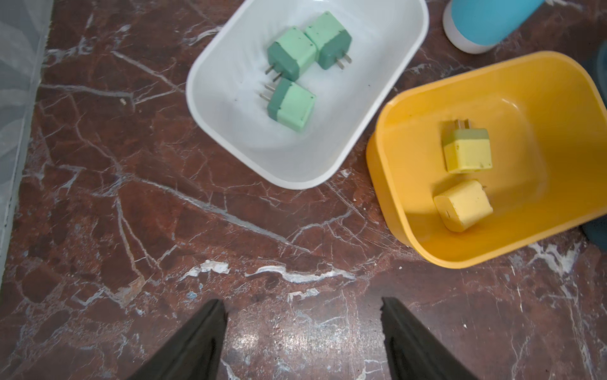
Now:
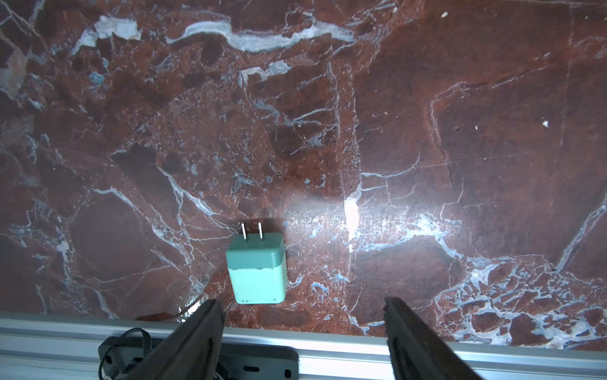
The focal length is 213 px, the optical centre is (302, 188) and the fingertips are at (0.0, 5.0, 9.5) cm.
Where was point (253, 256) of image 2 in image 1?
out of view
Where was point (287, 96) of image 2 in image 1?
[317, 308]
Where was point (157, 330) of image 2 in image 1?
out of view
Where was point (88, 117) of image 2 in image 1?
[176, 321]
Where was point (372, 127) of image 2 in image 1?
[369, 329]
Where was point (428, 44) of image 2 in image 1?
[394, 282]
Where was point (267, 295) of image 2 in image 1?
out of view
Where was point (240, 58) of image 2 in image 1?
[289, 286]
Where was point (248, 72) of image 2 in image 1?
[293, 294]
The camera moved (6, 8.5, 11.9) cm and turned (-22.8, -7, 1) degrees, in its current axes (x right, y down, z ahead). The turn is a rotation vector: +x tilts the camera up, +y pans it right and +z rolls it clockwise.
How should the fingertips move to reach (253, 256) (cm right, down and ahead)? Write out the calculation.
Same point in image 1: out of view, so can't triangulate
Depth by eye ≈ 15.3 cm
Right of the camera ≈ -3.5 cm
Down from the camera ≈ 4.6 cm
From the fingertips = (right, down, depth) − fingertips = (-3.5, 4.6, 15.3) − (0.0, 5.0, 9.5) = (-3.5, -0.4, 5.8) cm
Would closing now pinch that exact spot? no
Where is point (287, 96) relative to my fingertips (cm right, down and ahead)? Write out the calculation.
Same point in image 1: (317, 308)
Lens distortion: small, but non-square pixels can throw off triangulation
Depth by eye ≈ 15.0 cm
Right of the camera ≈ -1.0 cm
Down from the camera ≈ -6.1 cm
From the fingertips = (right, down, depth) − fingertips = (-1.0, -6.1, 15.0) − (0.0, 5.0, 9.5) = (-1.0, -11.1, 5.5) cm
Would closing now pinch that exact spot? no
